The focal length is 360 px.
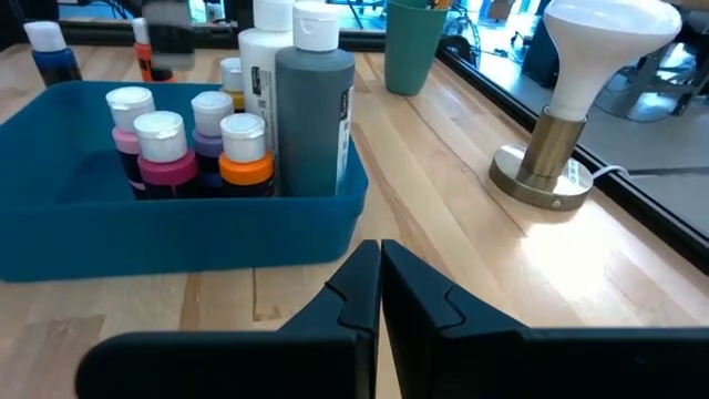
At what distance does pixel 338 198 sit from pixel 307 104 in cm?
6.0

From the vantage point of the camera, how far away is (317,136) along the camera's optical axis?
0.746ft

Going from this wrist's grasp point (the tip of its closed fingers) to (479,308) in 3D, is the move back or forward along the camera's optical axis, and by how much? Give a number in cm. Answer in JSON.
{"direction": "back", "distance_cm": 4.4}

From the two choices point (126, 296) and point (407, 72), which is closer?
point (126, 296)

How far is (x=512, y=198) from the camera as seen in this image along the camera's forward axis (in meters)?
0.358

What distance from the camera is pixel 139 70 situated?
543 mm

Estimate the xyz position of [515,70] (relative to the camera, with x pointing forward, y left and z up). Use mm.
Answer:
(3730, -1705, 1327)

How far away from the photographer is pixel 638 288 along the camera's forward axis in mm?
277

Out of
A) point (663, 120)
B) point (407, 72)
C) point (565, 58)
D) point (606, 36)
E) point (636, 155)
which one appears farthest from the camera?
point (663, 120)

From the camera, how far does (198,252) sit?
0.778ft

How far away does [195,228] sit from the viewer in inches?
8.72

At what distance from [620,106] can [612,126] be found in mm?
432

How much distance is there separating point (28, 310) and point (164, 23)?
0.715ft

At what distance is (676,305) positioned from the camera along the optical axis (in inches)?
10.50

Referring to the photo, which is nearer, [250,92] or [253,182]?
[253,182]

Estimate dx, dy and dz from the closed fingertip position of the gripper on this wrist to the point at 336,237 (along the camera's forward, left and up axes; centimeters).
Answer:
(14.0, 2.1, -0.9)

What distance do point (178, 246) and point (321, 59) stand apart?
0.481 feet

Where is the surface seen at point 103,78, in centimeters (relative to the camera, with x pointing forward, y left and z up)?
(50.9, 35.4, 17.1)

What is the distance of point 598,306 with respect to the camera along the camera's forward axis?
25.9 centimetres

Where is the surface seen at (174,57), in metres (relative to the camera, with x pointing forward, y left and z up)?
(0.289, 0.143, 0.114)

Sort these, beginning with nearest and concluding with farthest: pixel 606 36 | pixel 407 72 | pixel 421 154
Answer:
pixel 606 36 → pixel 421 154 → pixel 407 72

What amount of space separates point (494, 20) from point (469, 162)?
515.8cm

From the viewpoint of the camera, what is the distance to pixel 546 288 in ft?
0.879

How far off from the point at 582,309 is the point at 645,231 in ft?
0.473

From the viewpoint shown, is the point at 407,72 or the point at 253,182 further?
the point at 407,72

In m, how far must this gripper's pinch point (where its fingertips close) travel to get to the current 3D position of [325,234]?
0.138

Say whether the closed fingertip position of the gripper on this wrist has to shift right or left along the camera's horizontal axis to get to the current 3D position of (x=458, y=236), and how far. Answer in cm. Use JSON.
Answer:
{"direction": "right", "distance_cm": 7.9}
